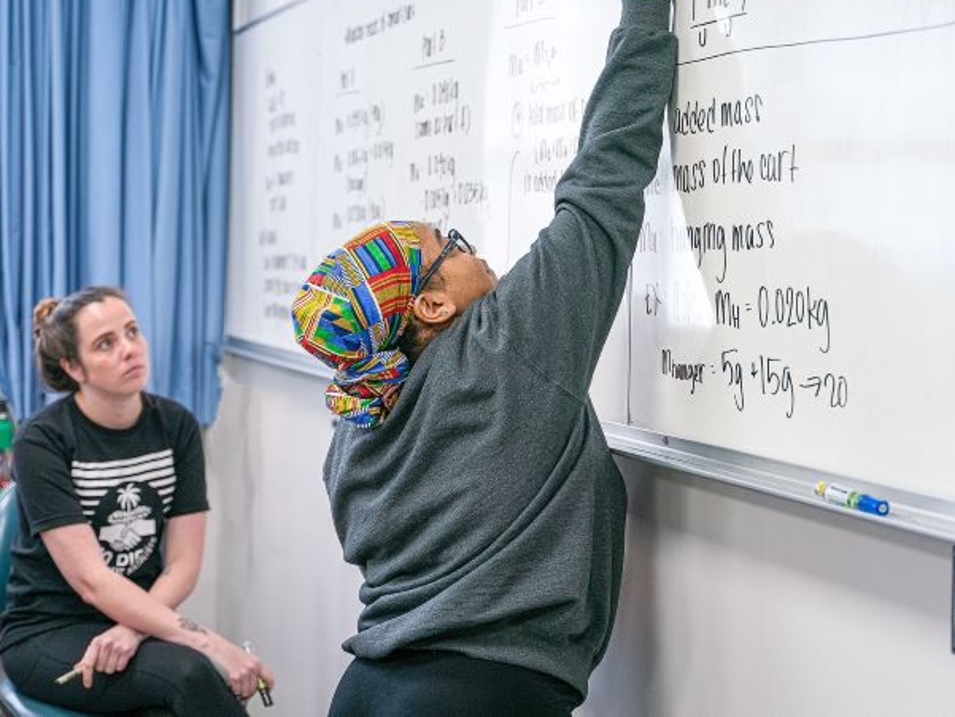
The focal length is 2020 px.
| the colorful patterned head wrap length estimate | 0.24 m. |
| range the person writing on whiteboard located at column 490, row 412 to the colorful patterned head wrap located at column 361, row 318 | 0.20 m. |
